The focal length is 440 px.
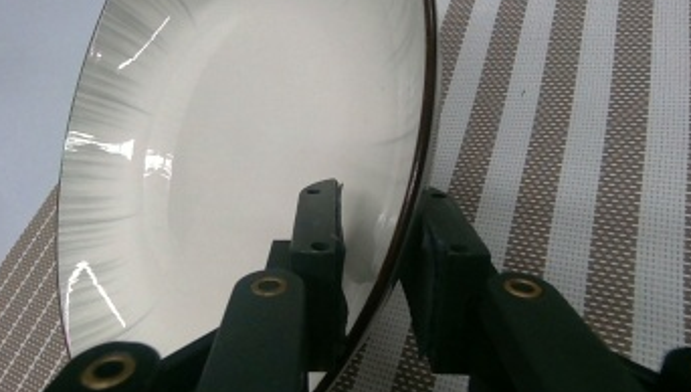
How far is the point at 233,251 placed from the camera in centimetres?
15.6

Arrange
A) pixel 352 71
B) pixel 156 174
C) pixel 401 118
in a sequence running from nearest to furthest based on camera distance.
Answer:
pixel 401 118 < pixel 352 71 < pixel 156 174

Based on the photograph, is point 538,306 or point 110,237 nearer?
point 538,306

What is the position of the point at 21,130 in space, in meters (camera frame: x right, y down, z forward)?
(-0.209, -0.042, 0.278)

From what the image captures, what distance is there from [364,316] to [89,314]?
0.415 feet

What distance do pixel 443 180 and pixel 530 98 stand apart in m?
0.046

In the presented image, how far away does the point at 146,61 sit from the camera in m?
0.185

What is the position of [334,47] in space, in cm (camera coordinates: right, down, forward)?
(-0.4, -4.6, 13.8)

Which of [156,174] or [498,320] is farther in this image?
[156,174]

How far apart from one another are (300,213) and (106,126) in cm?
14.0

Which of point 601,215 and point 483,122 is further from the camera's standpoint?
point 483,122

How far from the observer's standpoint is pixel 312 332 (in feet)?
0.252

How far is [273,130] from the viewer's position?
15.9cm

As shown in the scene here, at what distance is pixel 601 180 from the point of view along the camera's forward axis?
138mm

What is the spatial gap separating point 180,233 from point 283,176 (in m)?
0.052

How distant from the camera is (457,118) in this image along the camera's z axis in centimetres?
16.8

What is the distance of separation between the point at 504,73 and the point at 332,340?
13.6 centimetres

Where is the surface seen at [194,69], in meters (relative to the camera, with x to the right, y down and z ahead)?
(-0.062, -0.052, 0.181)

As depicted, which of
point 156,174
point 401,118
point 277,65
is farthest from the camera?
point 156,174

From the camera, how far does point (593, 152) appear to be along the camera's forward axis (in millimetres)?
144

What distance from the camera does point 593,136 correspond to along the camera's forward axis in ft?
0.482

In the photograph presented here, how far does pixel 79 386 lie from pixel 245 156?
0.390 feet

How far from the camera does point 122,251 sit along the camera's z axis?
173 millimetres
